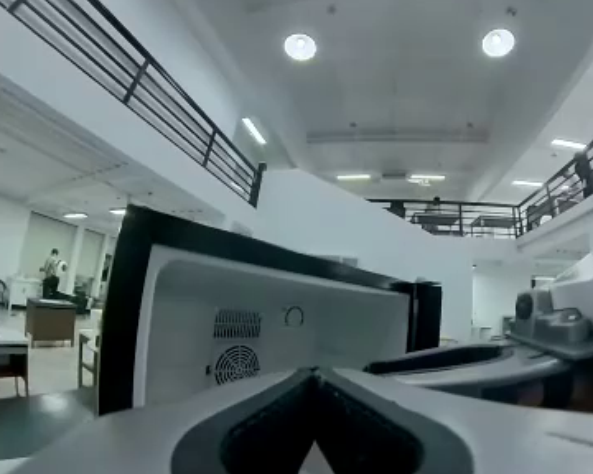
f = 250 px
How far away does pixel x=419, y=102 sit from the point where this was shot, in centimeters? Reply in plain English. From the viewpoint of this photo, pixel x=419, y=102 is 515.4 cm away.
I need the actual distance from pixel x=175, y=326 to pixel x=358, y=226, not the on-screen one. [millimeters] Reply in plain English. Taking depth into account, pixel x=175, y=326 and pixel x=358, y=226 are 4290 mm apart.
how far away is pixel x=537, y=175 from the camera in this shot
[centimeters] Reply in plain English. Looking through the camera, pixel x=537, y=175 is about 578.5 cm away.
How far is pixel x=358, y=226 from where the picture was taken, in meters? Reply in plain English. Measured from the camera, pixel x=358, y=226 is 4.420 m away.
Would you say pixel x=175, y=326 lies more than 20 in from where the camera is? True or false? False.
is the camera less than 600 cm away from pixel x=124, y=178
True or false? True.
